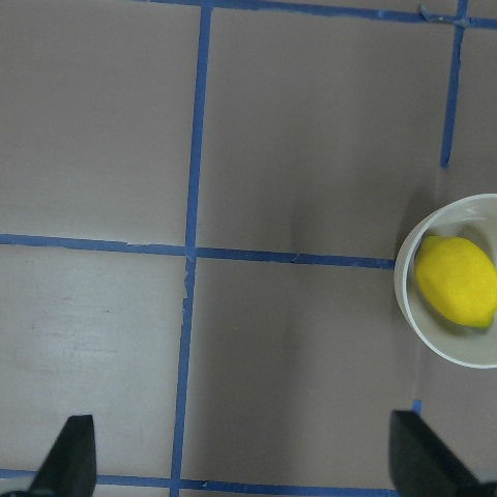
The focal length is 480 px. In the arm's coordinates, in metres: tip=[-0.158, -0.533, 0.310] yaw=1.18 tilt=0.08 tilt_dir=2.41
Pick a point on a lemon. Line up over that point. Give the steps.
Lemon: at (458, 276)
Going straight down, the gripper lands at: (208, 296)
Gap right in the picture ≈ 0.220 m
Gap up in the picture ≈ 0.019 m
Picture right, in the arm's axes = (cos(yaw), sin(yaw)) = (cos(1.18), sin(1.18)) = (0.381, 0.925)
Picture up, in the arm's axes = (-sin(yaw), cos(yaw)) = (-0.925, 0.381)
Move = gap right · picture right + gap up · picture up = 0.220 · (0.381, 0.925) + 0.019 · (-0.925, 0.381) = (0.066, 0.211) m
New position = tip + move = (-0.158, -0.533) + (0.066, 0.211) = (-0.092, -0.322) m
Distance to move = √(0.066² + 0.211²) = 0.221 m
Lined up already (within 0.02 m)? 0.221 ≥ 0.02, so no
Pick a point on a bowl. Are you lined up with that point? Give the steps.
Bowl: at (494, 220)
Going straight down, the gripper lands at: (208, 296)
Gap right in the picture ≈ 0.270 m
Gap up in the picture ≈ 0.069 m
Picture right, in the arm's axes = (cos(yaw), sin(yaw)) = (cos(1.18), sin(1.18)) = (0.381, 0.925)
Picture up, in the arm's axes = (-sin(yaw), cos(yaw)) = (-0.925, 0.381)
Move = gap right · picture right + gap up · picture up = 0.270 · (0.381, 0.925) + 0.069 · (-0.925, 0.381) = (0.039, 0.276) m
New position = tip + move = (-0.158, -0.533) + (0.039, 0.276) = (-0.119, -0.257) m
Distance to move = √(0.039² + 0.276²) = 0.279 m
Lined up (within 0.02 m)? 0.279 ≥ 0.02, so no
